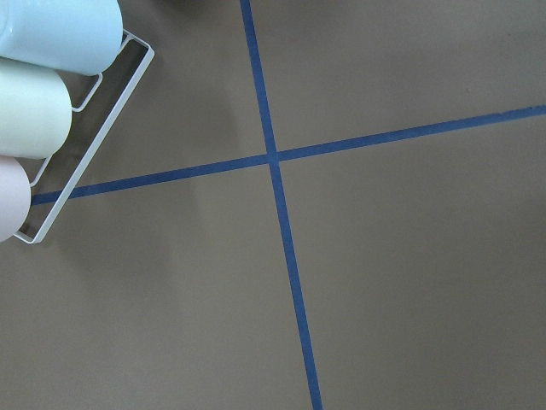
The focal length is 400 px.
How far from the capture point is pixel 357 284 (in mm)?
400

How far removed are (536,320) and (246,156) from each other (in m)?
0.336

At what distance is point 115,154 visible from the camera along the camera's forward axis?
0.402 metres

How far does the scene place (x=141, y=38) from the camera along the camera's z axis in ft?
1.325

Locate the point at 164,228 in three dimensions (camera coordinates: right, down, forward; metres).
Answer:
(-0.110, 0.021, 0.402)

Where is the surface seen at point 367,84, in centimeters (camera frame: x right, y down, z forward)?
(9.5, -12.5, 40.3)

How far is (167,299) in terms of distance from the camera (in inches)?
15.77

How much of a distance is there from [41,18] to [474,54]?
0.387m

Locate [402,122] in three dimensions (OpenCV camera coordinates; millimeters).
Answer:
(131, -86, 403)

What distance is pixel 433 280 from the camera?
1.313 feet

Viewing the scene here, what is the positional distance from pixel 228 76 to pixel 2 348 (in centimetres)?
35.8

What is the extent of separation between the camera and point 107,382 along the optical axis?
0.399 m

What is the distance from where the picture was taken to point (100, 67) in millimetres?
317

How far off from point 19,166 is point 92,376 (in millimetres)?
222

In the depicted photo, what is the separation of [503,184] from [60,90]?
0.414m

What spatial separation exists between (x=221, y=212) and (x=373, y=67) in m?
0.213

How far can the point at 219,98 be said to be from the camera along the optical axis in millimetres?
403

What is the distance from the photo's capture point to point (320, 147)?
403mm
